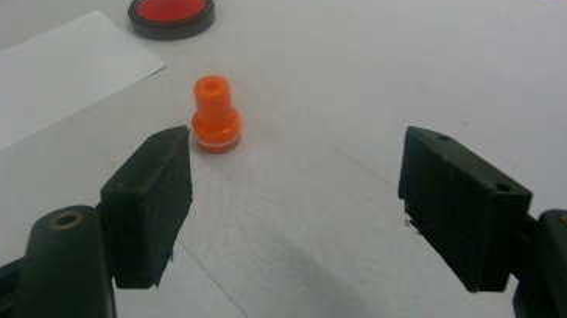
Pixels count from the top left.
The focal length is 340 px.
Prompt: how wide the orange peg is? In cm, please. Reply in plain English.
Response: Roughly 2.3 centimeters.

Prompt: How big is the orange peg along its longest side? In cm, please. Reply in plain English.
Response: It measures roughly 4.0 centimeters.

